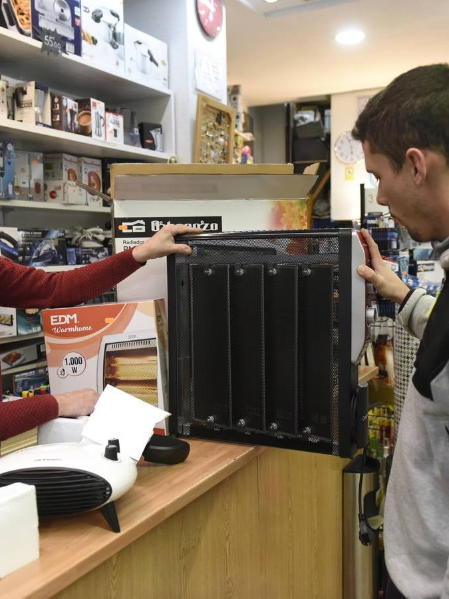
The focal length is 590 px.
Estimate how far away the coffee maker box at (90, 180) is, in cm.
338.1
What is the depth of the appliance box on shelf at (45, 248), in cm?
297.1
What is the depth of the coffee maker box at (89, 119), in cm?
308.6
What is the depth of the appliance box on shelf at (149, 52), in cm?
337.7
